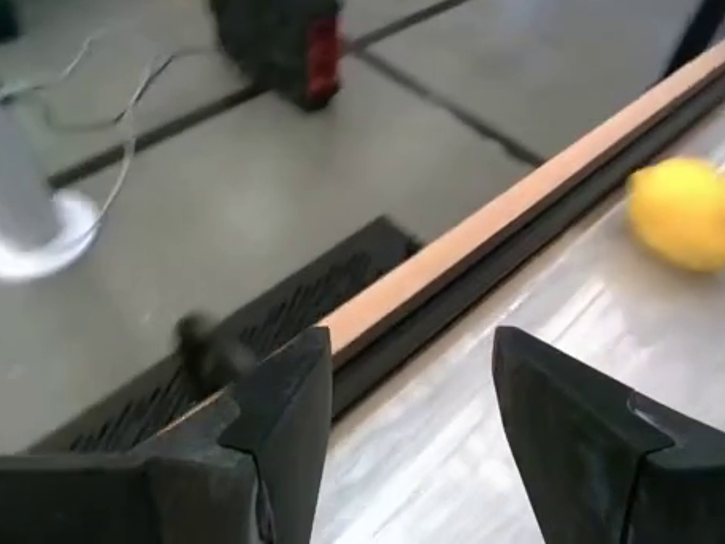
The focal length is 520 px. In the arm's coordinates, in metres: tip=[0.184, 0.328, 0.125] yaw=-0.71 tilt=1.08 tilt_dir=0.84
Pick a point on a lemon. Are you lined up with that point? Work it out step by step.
Lemon: at (694, 208)
Going straight down, the gripper lands at: (382, 521)
Gap right in the image ≈ 0.162 m
Gap up in the image ≈ 0.139 m
Image right, in the arm's axes = (cos(yaw), sin(yaw)) = (cos(-0.71), sin(-0.71)) = (0.758, -0.652)
Image up, in the arm's axes = (-sin(yaw), cos(yaw)) = (0.652, 0.758)
Move = gap right · image right + gap up · image up = 0.162 · (0.758, -0.652) + 0.139 · (0.652, 0.758) = (0.213, 0.000) m
New position = tip + move = (0.184, 0.328) + (0.213, 0.000) = (0.397, 0.328) m
Distance to move = √(0.213² + 0.000²) = 0.213 m
Lined up (within 0.02 m)? 0.213 ≥ 0.02, so no
